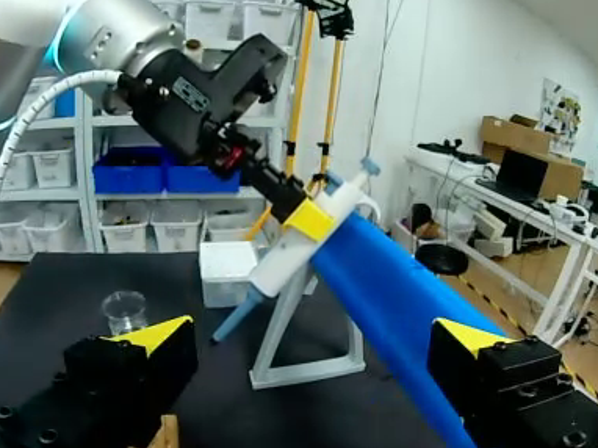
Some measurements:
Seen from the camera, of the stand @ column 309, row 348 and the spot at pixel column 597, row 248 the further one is the spot at pixel column 597, row 248.
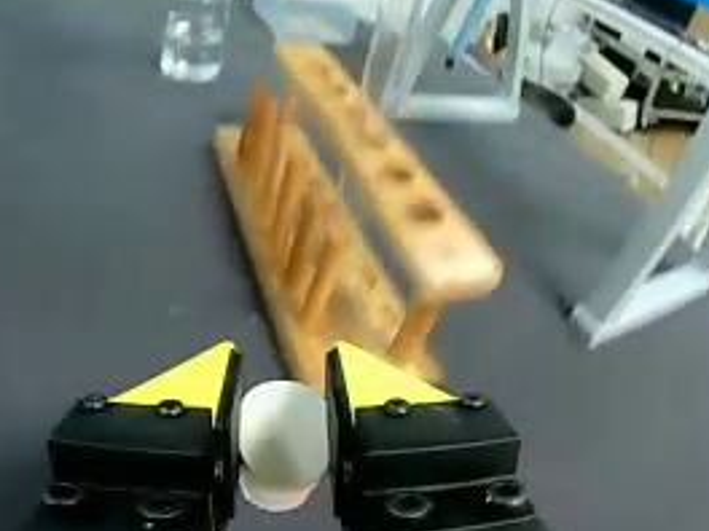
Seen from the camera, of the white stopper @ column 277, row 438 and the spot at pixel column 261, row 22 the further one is the spot at pixel column 261, row 22.
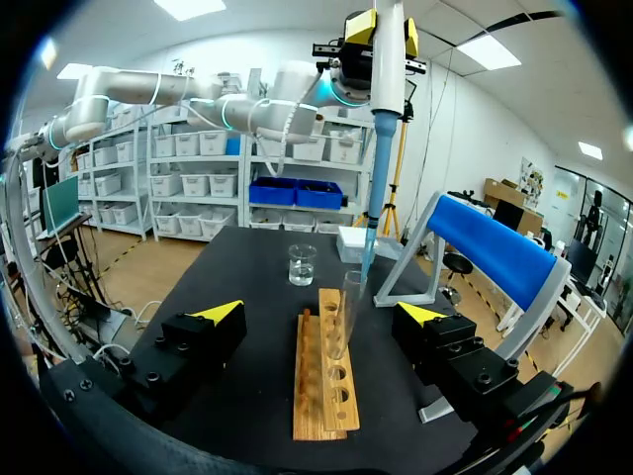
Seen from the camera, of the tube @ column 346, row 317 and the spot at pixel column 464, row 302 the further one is the spot at pixel column 464, row 302.
